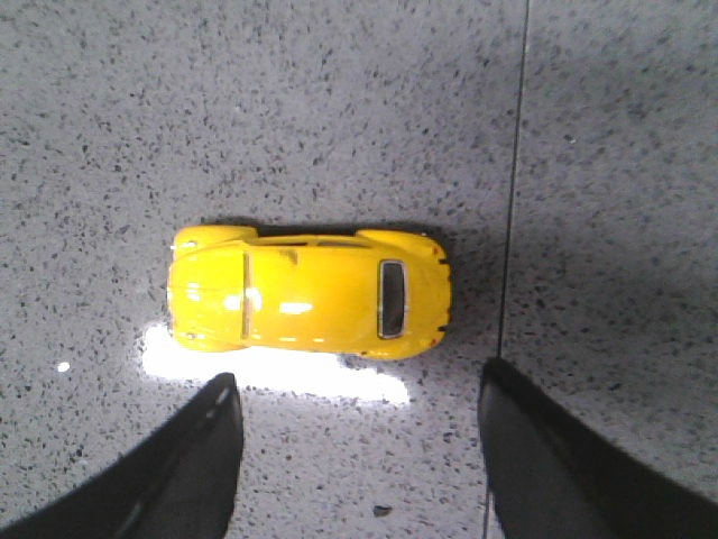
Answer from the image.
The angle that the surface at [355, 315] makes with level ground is 14°.
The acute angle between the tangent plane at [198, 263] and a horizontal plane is 25°.
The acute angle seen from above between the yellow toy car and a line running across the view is 1°.
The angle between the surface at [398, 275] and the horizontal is 34°.
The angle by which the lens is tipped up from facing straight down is 6°.
